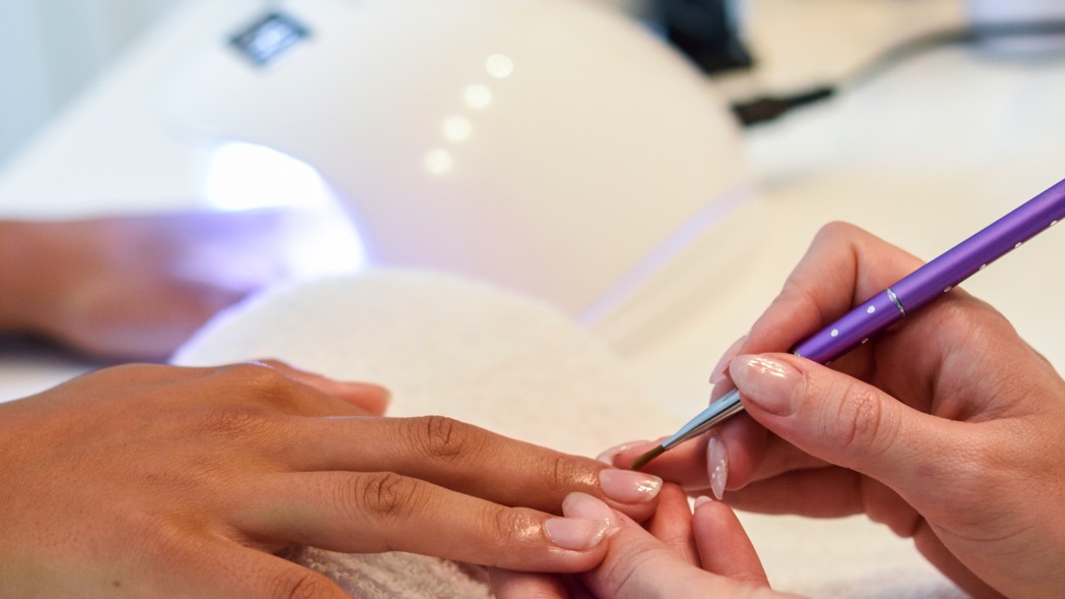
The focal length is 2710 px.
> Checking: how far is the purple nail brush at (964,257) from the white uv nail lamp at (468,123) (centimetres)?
23
